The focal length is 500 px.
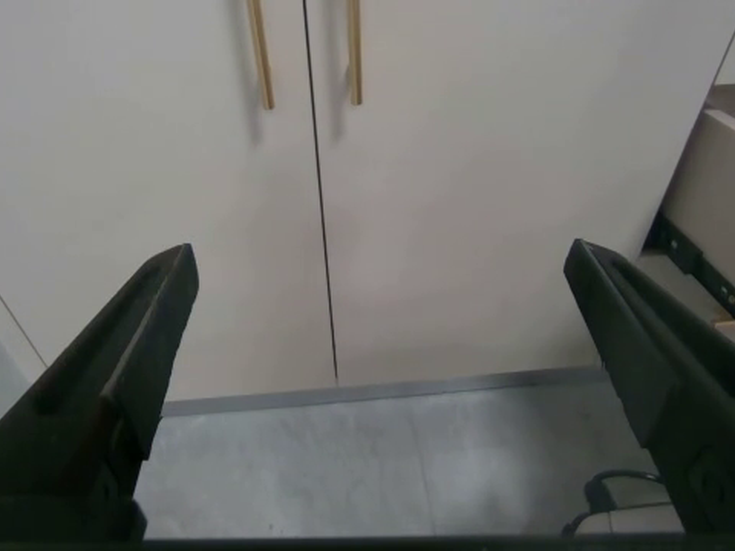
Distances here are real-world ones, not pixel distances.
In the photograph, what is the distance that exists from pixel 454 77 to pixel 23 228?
486 mm

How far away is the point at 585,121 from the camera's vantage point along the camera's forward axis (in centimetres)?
49.3

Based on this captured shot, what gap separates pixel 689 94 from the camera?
489 mm

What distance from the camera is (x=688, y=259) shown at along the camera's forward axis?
598 mm

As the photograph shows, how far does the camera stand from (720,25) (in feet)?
1.469

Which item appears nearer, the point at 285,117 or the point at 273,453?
the point at 285,117

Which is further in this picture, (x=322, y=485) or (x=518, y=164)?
(x=322, y=485)

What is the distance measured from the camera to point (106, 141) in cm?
47.4

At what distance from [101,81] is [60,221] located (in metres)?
0.178

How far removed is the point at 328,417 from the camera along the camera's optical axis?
786mm

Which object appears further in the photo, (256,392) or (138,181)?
(256,392)

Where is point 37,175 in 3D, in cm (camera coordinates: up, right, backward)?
(10.4, -34.2, -49.1)

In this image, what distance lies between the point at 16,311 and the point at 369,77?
53.0cm

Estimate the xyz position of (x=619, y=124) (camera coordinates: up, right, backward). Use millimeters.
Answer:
(151, 251, -501)

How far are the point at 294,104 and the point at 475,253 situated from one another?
0.268 meters

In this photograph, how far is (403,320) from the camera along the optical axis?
2.126ft

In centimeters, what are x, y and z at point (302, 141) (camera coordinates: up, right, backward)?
(13.1, -6.5, -48.5)

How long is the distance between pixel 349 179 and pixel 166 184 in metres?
0.193

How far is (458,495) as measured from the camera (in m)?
0.719

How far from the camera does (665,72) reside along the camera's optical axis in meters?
0.470

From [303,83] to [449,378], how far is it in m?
0.510
